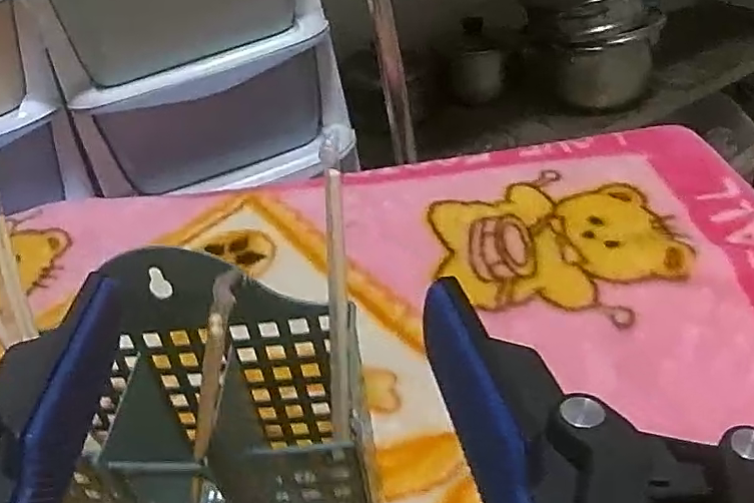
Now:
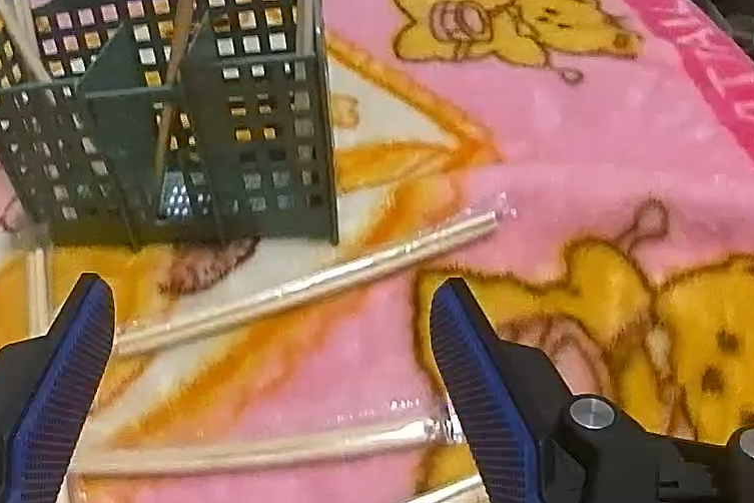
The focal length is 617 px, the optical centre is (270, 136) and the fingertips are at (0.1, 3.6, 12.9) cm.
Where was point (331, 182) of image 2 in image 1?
[373, 500]
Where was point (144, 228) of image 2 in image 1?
out of view
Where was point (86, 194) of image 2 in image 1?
out of view
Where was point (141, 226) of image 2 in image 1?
out of view
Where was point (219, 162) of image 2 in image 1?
out of view
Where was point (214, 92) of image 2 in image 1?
[247, 467]
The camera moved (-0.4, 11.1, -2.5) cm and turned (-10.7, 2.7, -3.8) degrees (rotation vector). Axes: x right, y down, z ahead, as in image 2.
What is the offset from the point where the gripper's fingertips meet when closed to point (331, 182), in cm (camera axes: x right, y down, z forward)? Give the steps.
In image 1: (373, 500)
Lens distortion: too large to triangulate
Depth by eye: about 29.1 cm
Right of the camera = (x - centre x) * depth / focal length = (331 - 270) * 29.1 / 617 = 2.9 cm
Down from the camera = (y - centre y) * depth / focal length = (182 - 136) * 29.1 / 617 = 2.2 cm
From the fingertips = (right, down, depth) - fingertips = (2.9, 2.2, 29.1) - (0.1, 3.6, 12.9) = (2.8, -1.4, 16.2) cm
Is that point where the fingertips would close? no
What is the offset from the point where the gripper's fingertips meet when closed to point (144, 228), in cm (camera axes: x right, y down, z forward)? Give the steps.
In image 1: out of view, so can't triangulate
Depth by eye: about 32.2 cm
Right of the camera: about -6.7 cm
Down from the camera: about 4.9 cm
From the fingertips = (right, down, depth) - fingertips = (-6.7, 4.9, 32.2) - (0.1, 3.6, 12.9) = (-6.8, 1.3, 19.3) cm
Is that point where the fingertips would close? no
